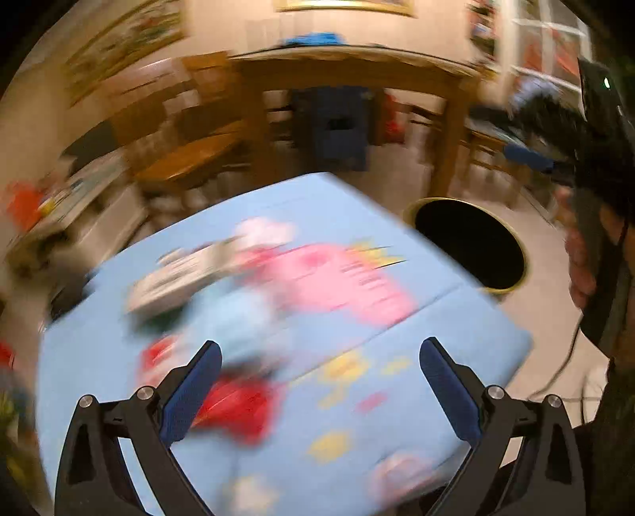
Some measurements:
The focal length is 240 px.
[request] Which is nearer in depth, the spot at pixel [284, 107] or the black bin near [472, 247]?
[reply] the black bin near [472, 247]
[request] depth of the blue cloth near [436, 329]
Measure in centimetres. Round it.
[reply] approx. 21 centimetres
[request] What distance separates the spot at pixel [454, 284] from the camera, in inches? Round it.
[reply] approx. 10 inches
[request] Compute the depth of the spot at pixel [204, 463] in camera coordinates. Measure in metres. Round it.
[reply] approx. 0.13 metres
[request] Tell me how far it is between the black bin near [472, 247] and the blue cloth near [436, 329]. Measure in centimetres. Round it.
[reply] approx. 34 centimetres
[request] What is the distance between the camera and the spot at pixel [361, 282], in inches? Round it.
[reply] approx. 10 inches
